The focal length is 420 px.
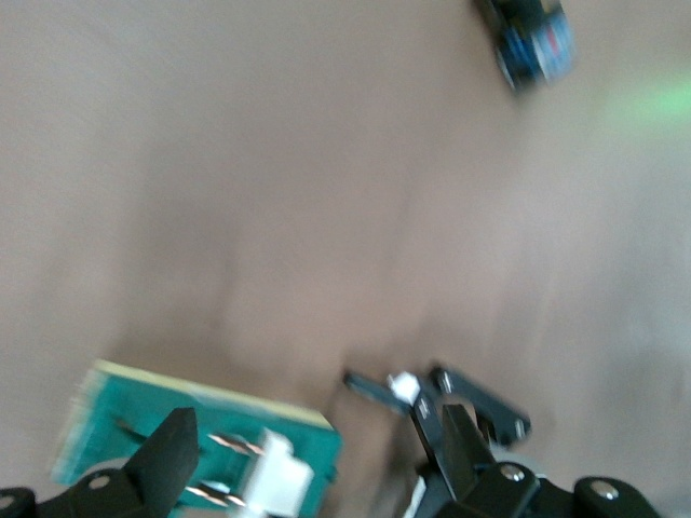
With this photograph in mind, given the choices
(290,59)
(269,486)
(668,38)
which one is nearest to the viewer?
(269,486)

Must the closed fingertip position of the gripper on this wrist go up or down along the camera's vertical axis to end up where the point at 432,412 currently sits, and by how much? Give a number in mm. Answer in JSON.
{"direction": "down", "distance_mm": 23}

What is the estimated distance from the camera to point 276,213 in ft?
0.711

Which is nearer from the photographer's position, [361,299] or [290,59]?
[290,59]

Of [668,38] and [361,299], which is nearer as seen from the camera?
[361,299]

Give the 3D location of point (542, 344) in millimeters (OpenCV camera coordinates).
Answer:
(152, 66, 325)

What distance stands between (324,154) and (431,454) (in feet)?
0.568

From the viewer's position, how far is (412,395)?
0.230 m

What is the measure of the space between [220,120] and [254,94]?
2.2 centimetres

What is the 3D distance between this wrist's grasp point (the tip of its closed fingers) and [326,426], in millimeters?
66

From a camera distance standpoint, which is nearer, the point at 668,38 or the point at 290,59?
the point at 290,59

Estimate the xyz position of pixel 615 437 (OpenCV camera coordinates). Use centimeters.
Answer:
(25.0, 16.6, 38.7)

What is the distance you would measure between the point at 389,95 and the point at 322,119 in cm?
4.6

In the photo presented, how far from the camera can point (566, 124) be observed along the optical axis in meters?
0.314

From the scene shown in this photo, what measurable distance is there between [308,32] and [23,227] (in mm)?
160

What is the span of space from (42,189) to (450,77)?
0.226 metres

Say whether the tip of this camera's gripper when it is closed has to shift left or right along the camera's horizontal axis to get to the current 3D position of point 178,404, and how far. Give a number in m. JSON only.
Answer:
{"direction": "left", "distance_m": 0.061}

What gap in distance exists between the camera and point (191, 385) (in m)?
0.199

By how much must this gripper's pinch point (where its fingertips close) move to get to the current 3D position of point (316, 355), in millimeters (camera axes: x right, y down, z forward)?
(-7, -6, 72)

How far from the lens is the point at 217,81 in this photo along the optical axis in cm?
19.7

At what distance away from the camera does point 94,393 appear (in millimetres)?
167

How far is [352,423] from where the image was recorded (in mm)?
251

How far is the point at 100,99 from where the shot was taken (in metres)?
0.176

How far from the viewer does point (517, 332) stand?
0.310 metres

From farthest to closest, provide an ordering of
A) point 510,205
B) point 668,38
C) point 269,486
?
1. point 668,38
2. point 510,205
3. point 269,486

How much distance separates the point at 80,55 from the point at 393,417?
0.820 ft

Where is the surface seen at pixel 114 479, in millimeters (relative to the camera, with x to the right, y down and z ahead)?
(-59, 55, 104)
